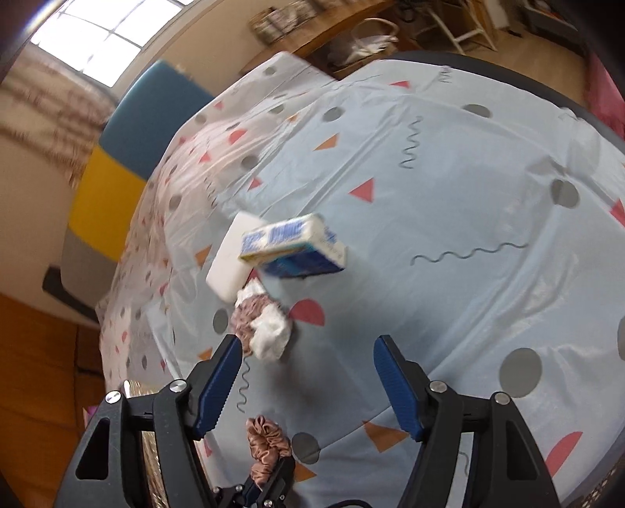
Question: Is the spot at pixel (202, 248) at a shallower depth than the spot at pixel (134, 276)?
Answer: yes

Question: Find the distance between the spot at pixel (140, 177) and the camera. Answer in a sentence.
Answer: In this image, the depth of the spot at pixel (140, 177) is roughly 66.6 cm.

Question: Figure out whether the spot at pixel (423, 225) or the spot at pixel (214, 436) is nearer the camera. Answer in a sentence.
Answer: Of the spot at pixel (214, 436) and the spot at pixel (423, 225), nearest the camera position is the spot at pixel (423, 225).

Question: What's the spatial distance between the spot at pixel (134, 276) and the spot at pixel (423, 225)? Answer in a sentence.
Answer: The vector from the spot at pixel (134, 276) to the spot at pixel (423, 225) has a length of 77.3 cm.

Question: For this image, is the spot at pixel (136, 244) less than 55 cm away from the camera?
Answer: no

